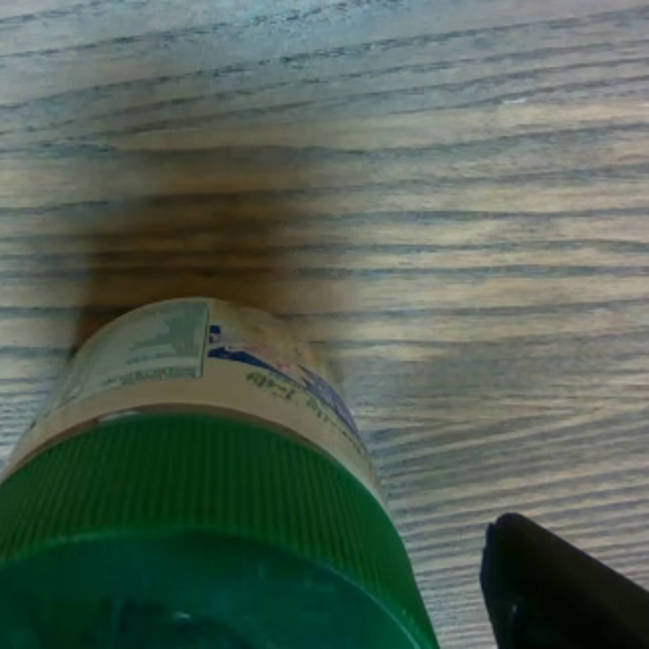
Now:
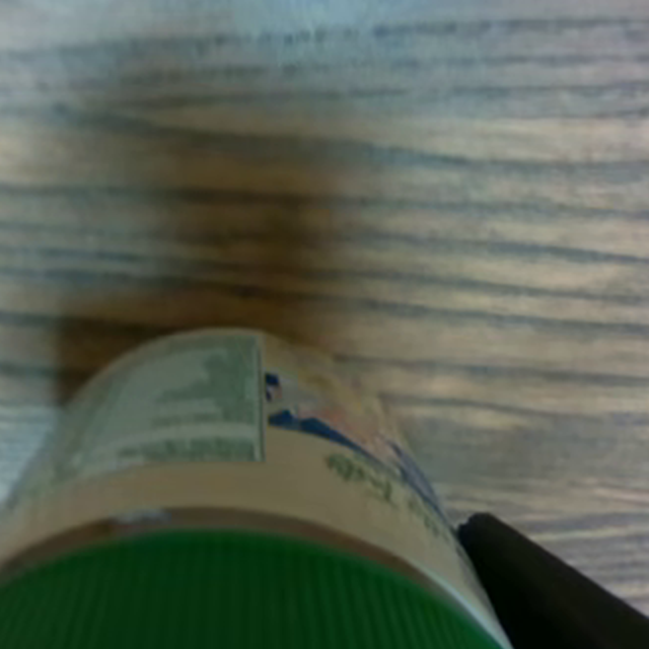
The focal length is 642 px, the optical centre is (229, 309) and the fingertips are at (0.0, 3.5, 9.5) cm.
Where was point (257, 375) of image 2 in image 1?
[204, 326]
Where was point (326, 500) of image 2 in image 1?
[243, 397]
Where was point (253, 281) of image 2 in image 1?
[210, 262]
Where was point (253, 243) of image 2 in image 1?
[207, 233]
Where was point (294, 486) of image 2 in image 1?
[222, 390]
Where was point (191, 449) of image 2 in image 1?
[152, 374]
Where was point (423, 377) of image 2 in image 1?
[354, 325]
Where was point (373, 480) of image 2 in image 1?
[280, 387]
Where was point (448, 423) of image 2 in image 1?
[379, 359]
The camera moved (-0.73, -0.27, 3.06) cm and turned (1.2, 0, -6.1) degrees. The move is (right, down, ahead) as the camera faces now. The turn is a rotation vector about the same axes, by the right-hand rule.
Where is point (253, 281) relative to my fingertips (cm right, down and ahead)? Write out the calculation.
In image 1: (210, 262)
Lens distortion: small
Without the rotation = (210, 262) rotated by (-1.2, 0, 6.1) degrees = (214, 274)
Parallax in x = 214 - 253 = -39 px
Pixels from centre = 214 - 229 = -15 px
Depth = (focal length * move right - pixels from centre * move ahead) / parallax = (642 * (-0.73) - (-15) * 3.06) / (-39) = (-468.66 - (-45.9)) / (-39) = -422.76 / (-39) = 10.8 cm
Right of the camera = (x - centre x) * depth / focal length = (253 - 229) * 10.8 / 642 = 0.4 cm
Down from the camera = (y - centre y) * depth / focal length = (281 - 309) * 10.8 / 642 = -0.5 cm
From the fingertips = (right, down, depth) - fingertips = (0.4, -0.5, 10.8) - (0.0, 3.5, 9.5) = (0.4, -4.0, 1.3) cm
Between the fingers? no
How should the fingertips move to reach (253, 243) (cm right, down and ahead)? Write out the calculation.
In image 1: (207, 233)
Lens distortion: small
Without the rotation = (207, 233) rotated by (-1.2, 0, 6.1) degrees = (215, 245)
Parallax in x = 215 - 253 = -38 px
Pixels from centre = 215 - 229 = -14 px
Depth = (focal length * move right - pixels from centre * move ahead) / parallax = (642 * (-0.73) - (-14) * 3.06) / (-38) = (-468.66 - (-42.84)) / (-38) = -425.82 / (-38) = 11.2 cm
Right of the camera = (x - centre x) * depth / focal length = (253 - 229) * 11.2 / 642 = 0.4 cm
Down from the camera = (y - centre y) * depth / focal length = (243 - 309) * 11.2 / 642 = -1.2 cm
From the fingertips = (right, down, depth) - fingertips = (0.4, -1.2, 11.2) - (0.0, 3.5, 9.5) = (0.4, -4.7, 1.7) cm
Between the fingers? no
